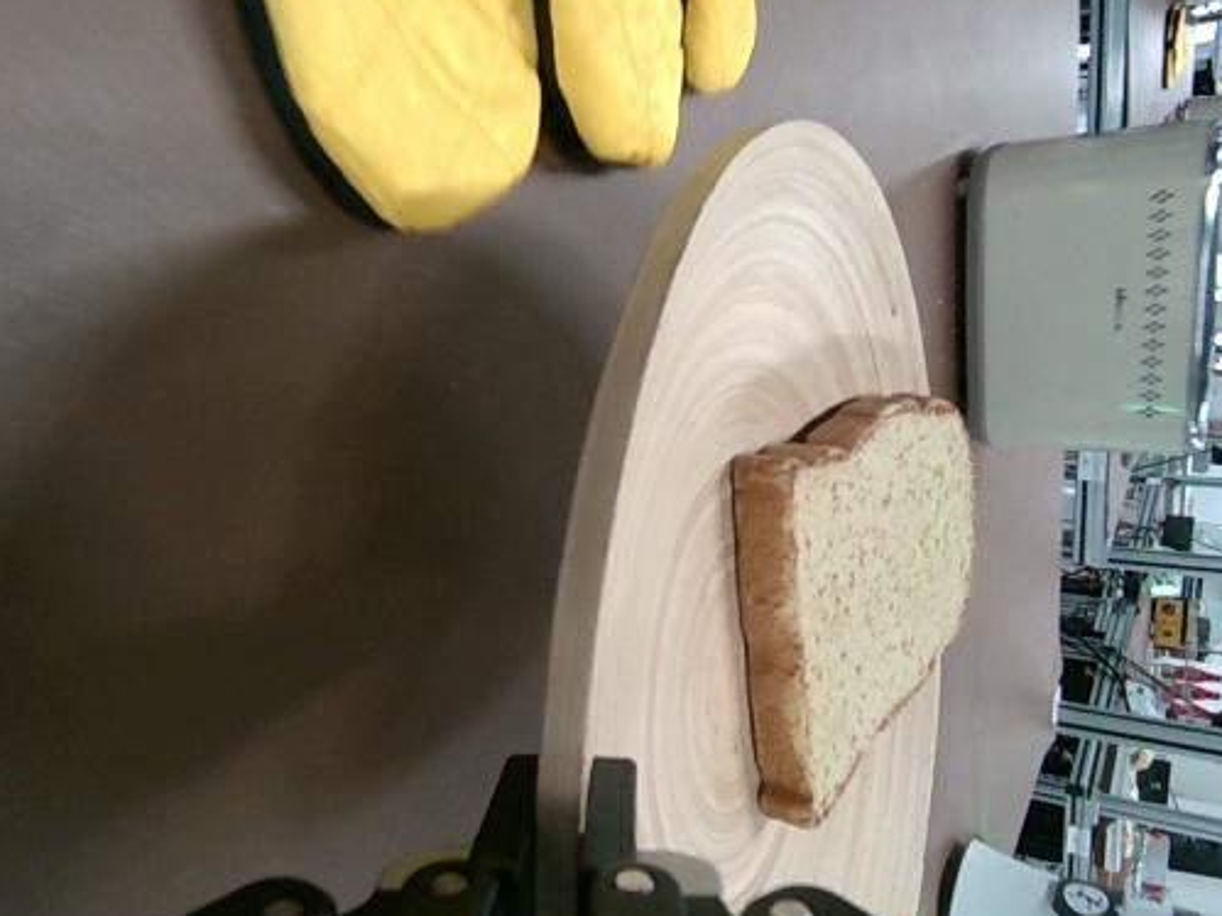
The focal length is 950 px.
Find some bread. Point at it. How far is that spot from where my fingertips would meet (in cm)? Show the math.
Where the fingertips would meet: pixel (565, 849), depth ≈ 16.4 cm
Bread: pixel (853, 510), depth ≈ 28.4 cm
Ahead = object depth - fingertip depth = 28.4 - 16.4 = 12.0 cm
Right of the fingertips ≈ 7.9 cm
Down from the fingertips ≈ -5.6 cm
Straight-line distance = √(ahead² + right² + down²) = √(12.0² + 7.9² + (-5.6)²) = 15.4 cm
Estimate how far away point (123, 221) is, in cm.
19.0
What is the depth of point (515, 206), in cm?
29.4
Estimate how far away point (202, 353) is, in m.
0.21
